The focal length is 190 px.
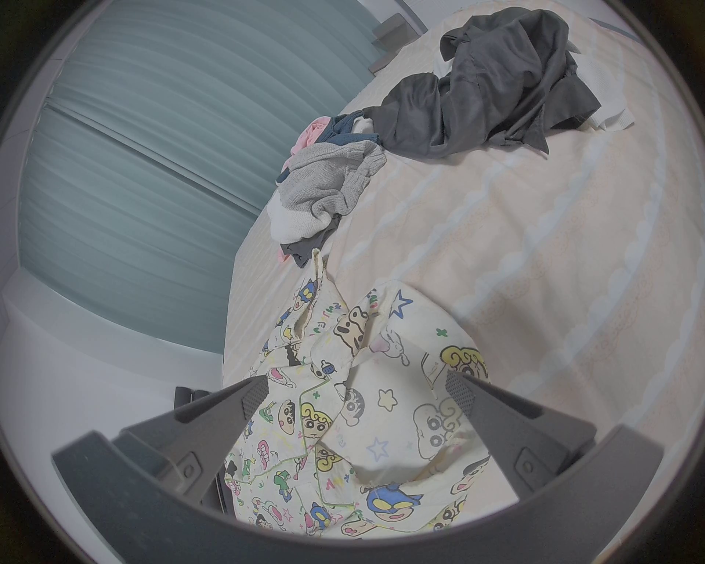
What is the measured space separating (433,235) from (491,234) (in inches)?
2.37

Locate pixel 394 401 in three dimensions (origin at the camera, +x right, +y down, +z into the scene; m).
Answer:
(0.036, 0.102, 0.144)

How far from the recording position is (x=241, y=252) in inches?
40.57

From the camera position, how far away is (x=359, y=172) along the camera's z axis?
315mm

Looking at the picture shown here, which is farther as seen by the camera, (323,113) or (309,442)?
(323,113)

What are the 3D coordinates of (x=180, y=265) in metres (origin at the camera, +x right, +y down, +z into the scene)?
(-1.362, -0.129, 1.179)

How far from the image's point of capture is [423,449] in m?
0.109

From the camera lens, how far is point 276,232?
0.336 m

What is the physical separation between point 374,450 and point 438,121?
0.406m

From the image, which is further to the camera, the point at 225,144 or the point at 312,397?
the point at 225,144

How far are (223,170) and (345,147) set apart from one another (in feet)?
3.852

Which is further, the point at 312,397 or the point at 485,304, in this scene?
the point at 312,397

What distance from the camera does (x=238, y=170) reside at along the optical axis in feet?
3.317

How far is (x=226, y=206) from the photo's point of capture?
111.3cm

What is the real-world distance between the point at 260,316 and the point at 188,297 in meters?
1.517

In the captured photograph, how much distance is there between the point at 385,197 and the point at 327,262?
137 mm

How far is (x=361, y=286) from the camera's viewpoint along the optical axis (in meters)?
0.236

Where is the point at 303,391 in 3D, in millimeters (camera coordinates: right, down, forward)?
(-64, 140, 219)

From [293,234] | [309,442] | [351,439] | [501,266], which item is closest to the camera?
[501,266]

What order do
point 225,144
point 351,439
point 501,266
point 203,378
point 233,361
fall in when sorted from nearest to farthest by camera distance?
point 501,266 → point 351,439 → point 233,361 → point 225,144 → point 203,378

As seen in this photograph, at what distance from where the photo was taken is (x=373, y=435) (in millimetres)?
143

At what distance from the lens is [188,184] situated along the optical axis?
90.7 cm

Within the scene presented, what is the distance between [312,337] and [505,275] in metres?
0.221
